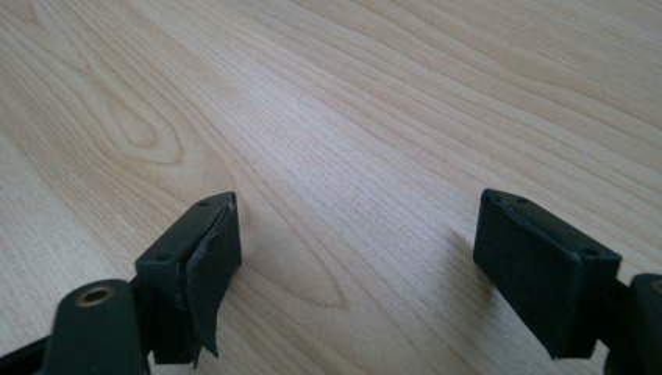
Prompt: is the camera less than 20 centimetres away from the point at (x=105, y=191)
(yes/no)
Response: yes

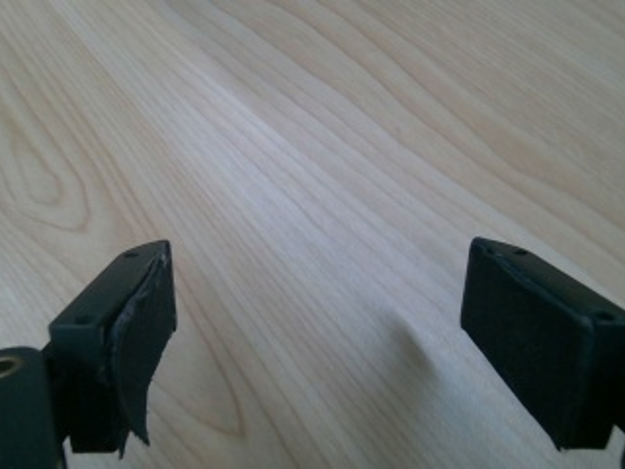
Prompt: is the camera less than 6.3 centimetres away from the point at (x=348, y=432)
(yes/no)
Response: no

